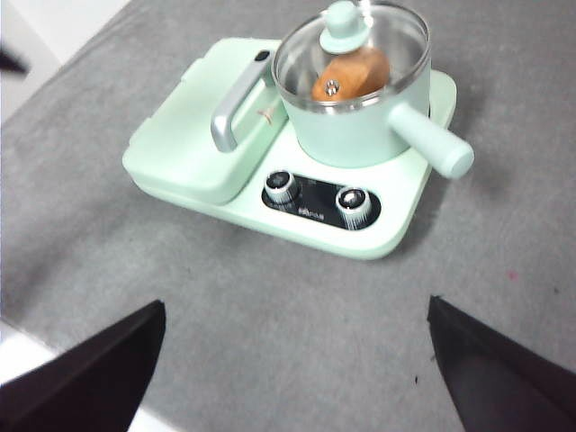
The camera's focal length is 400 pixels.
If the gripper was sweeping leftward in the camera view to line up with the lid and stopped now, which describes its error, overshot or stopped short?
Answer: overshot
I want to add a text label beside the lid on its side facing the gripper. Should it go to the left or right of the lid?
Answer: left
